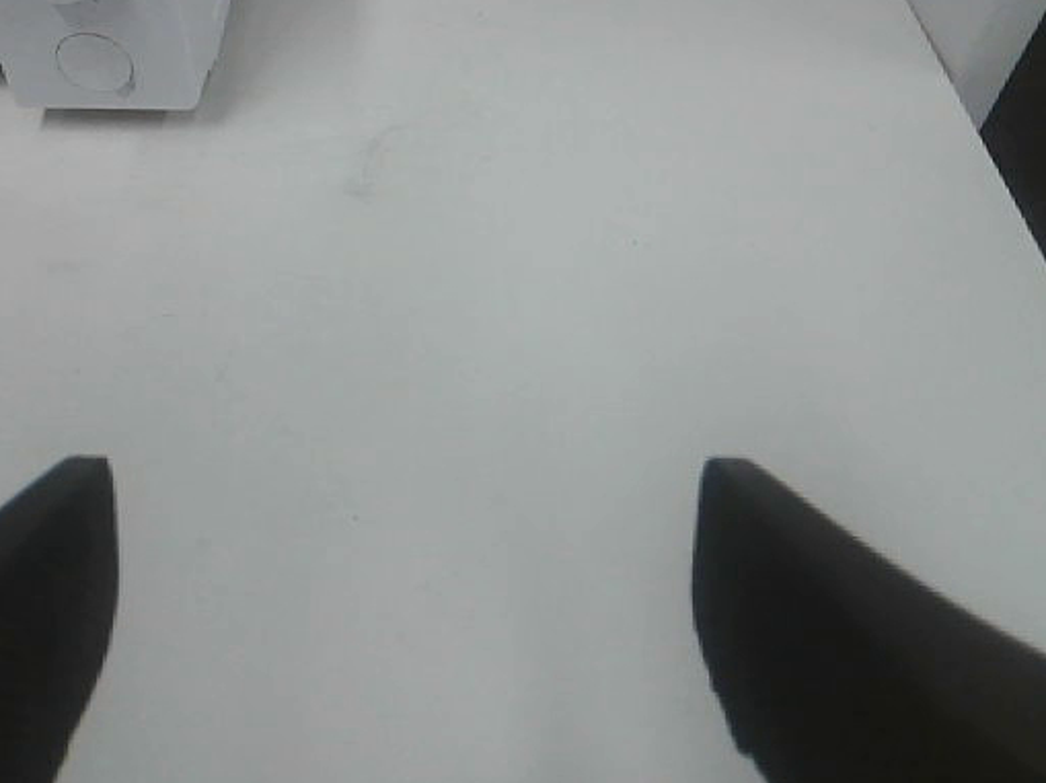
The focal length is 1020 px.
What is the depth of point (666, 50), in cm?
57.1
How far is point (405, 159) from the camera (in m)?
0.514
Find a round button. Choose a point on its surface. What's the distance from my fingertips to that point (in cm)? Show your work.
Where the fingertips would meet: pixel (411, 529), depth ~ 12.0 cm
Round button: pixel (91, 62), depth ~ 49.7 cm
Forward = object depth - fingertip depth = 49.7 - 12.0 = 37.7 cm
Right of the fingertips ~ -15.3 cm
Down from the fingertips ~ -12.7 cm
Distance = sqrt(forward**2 + right**2 + down**2) = sqrt(37.7**2 + (-15.3)**2 + (-12.7)**2) = 42.6 cm
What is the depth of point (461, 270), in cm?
46.4
